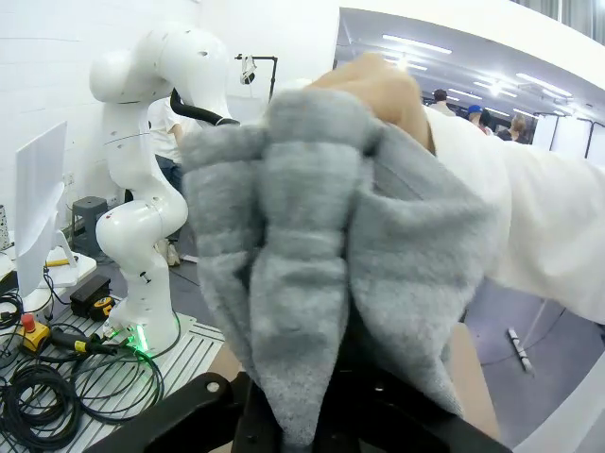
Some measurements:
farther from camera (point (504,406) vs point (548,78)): point (548,78)
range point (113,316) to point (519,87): 6.45 meters
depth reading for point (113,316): 0.80 meters
